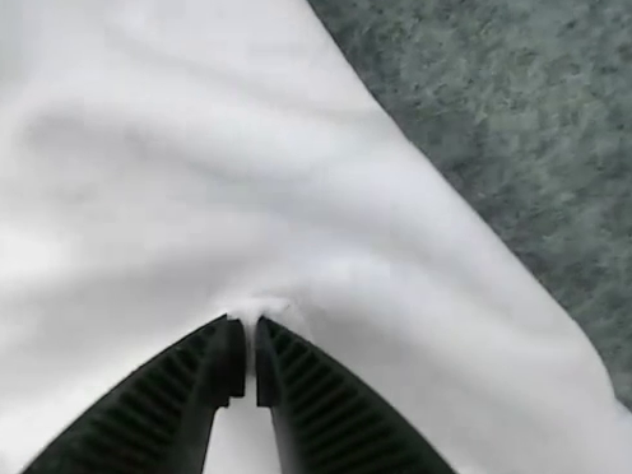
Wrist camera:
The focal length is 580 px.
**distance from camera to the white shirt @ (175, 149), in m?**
It's 0.119 m away.

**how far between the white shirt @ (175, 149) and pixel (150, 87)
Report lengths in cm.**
Somewhere around 1.3 cm.

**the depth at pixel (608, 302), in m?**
Looks like 0.146 m.

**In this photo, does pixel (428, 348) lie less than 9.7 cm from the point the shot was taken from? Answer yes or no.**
no

